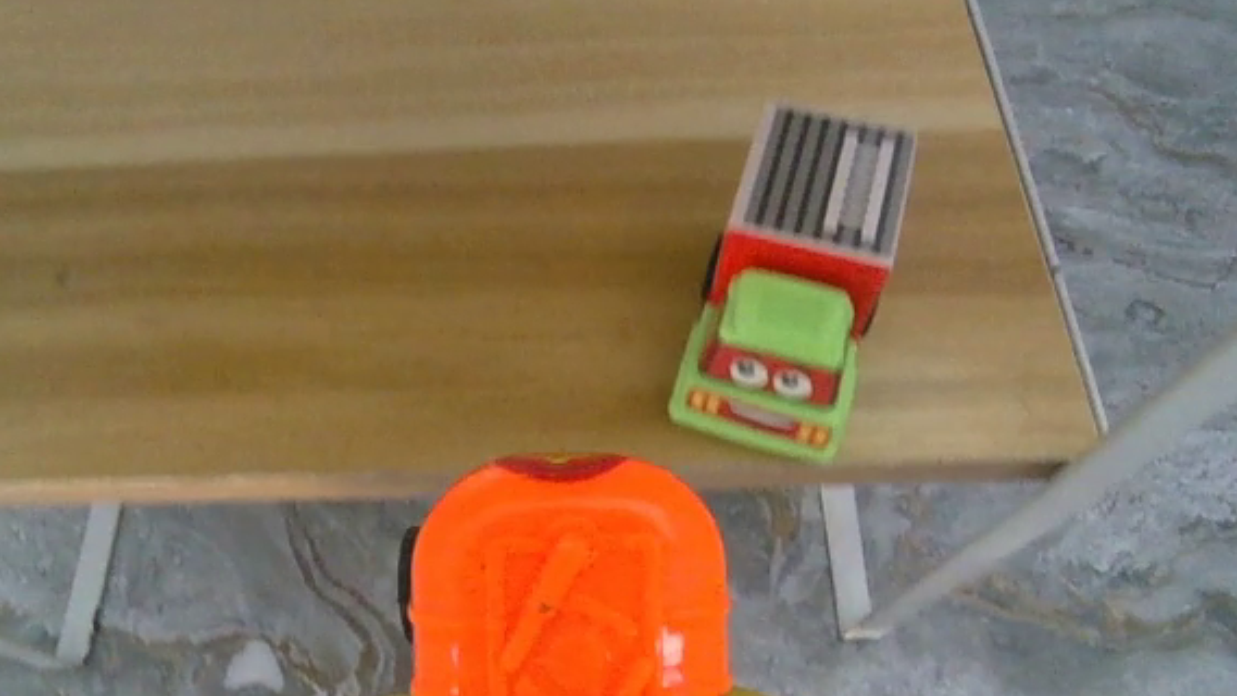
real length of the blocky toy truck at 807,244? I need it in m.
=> 0.057 m.
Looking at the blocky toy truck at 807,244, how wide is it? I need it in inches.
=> 1.1 in.
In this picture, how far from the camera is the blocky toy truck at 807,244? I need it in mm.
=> 131 mm.
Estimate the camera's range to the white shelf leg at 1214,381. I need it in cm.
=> 12.3 cm.
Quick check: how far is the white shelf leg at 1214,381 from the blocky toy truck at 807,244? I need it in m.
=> 0.062 m.
